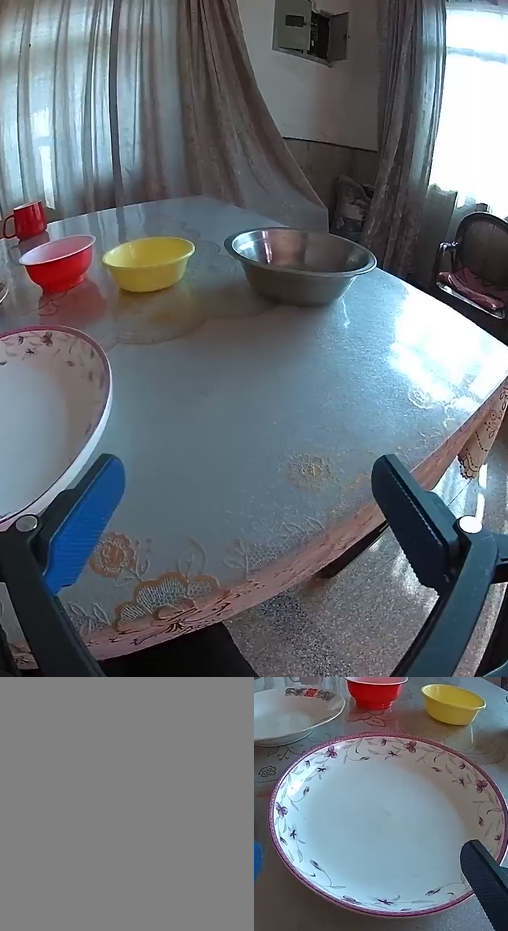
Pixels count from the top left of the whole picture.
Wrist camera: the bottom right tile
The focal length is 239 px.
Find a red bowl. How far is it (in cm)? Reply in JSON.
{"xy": [375, 687], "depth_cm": 36.4}
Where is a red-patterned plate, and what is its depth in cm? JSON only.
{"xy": [279, 717], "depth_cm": 37.0}
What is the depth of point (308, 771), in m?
0.234
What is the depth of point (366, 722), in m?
0.365
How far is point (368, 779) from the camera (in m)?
0.244
